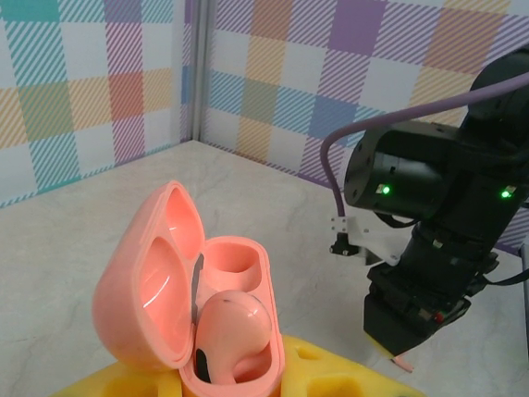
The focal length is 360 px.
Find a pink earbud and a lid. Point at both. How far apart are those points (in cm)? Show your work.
Pink earbud: pixel (234, 330), depth ≈ 6.8 cm
Lid: pixel (150, 266), depth ≈ 7.3 cm
Offset across the image ≈ 2.0 cm
Depth offset = 7.3 − 6.8 = 0.5 cm
Straight-line distance = √(offset across the image² + depth offset²) = √(2.0² + 0.5²) = 2.1 cm
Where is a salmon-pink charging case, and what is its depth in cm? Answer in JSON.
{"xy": [162, 309], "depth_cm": 7.2}
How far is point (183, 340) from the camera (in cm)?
7.0
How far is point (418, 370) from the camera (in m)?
0.383
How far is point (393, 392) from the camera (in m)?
0.061
